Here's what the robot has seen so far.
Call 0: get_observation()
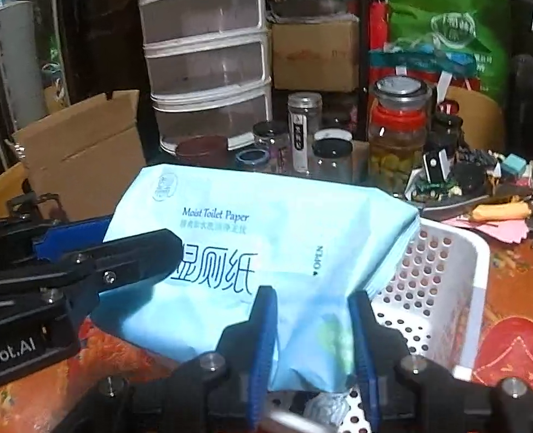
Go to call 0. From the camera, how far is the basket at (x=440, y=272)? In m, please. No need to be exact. 0.28 m
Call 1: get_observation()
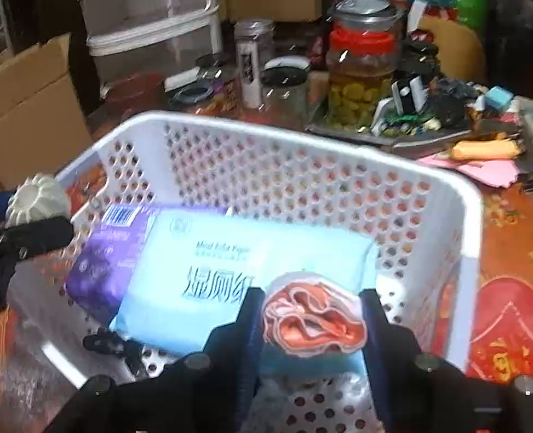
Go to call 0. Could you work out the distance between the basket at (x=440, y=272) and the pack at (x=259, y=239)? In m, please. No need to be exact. 0.22 m
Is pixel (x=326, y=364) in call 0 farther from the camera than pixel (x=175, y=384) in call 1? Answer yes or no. yes
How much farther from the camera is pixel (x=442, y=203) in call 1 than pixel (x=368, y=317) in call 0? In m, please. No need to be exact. 0.10 m
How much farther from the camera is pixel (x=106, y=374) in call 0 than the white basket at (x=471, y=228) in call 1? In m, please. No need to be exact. 0.15 m
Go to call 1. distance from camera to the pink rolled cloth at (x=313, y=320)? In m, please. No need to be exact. 0.11 m
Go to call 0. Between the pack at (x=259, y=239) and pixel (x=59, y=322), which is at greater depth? the pack at (x=259, y=239)
